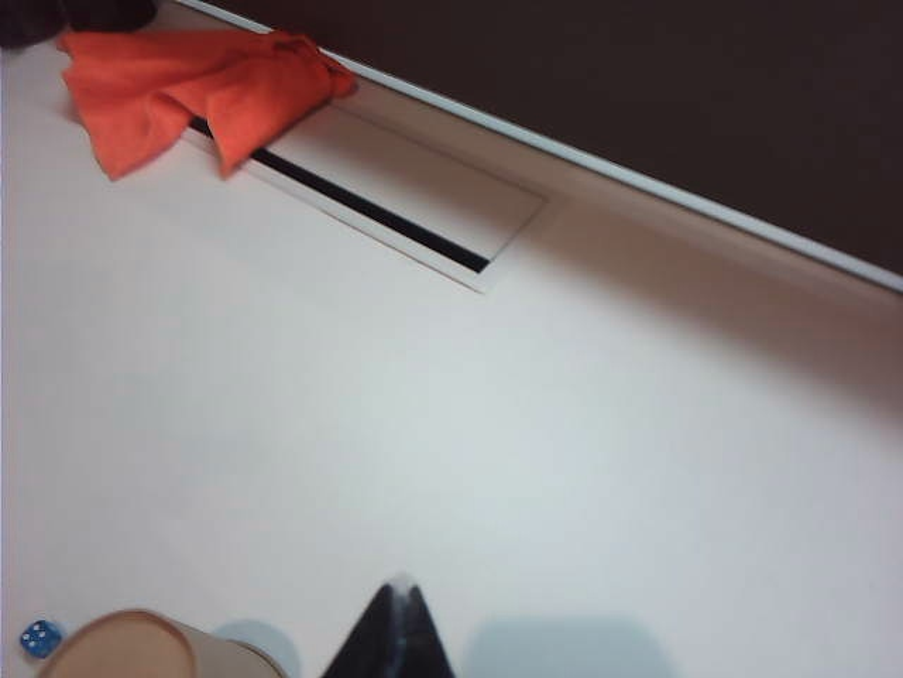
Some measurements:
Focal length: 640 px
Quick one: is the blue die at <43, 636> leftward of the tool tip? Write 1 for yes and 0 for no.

1

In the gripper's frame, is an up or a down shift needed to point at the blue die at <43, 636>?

down

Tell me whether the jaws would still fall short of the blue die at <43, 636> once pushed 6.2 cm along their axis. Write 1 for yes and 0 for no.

1

